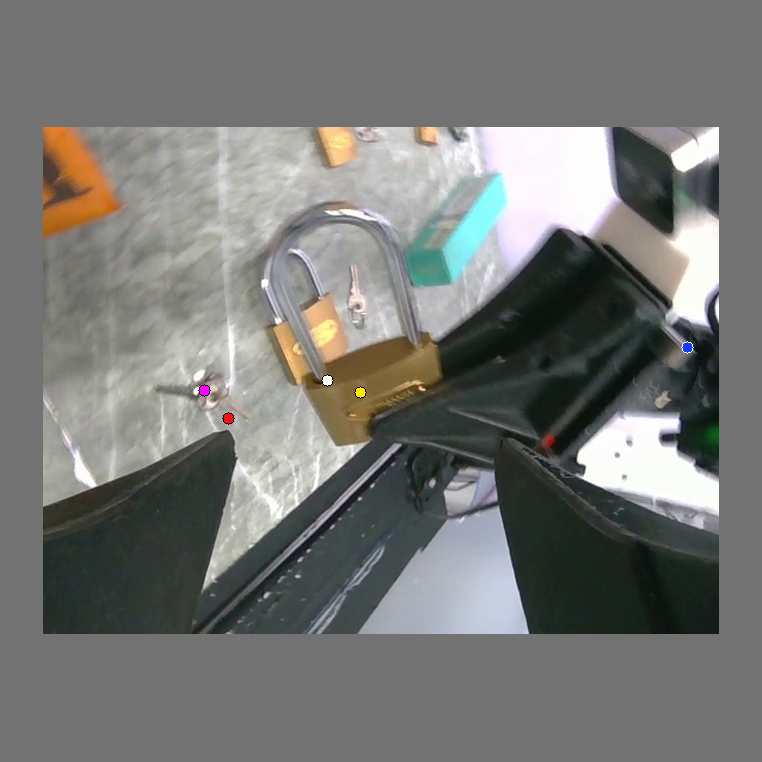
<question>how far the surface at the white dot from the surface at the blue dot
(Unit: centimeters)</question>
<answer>14.2 cm</answer>
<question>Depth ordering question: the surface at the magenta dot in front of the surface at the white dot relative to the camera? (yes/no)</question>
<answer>no</answer>
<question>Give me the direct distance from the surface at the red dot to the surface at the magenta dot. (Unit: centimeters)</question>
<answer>2.8 cm</answer>
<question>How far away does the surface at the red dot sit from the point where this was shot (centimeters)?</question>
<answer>32.6 cm</answer>
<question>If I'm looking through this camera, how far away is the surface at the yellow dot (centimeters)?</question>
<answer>19.4 cm</answer>
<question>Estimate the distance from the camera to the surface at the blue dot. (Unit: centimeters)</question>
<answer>17.9 cm</answer>
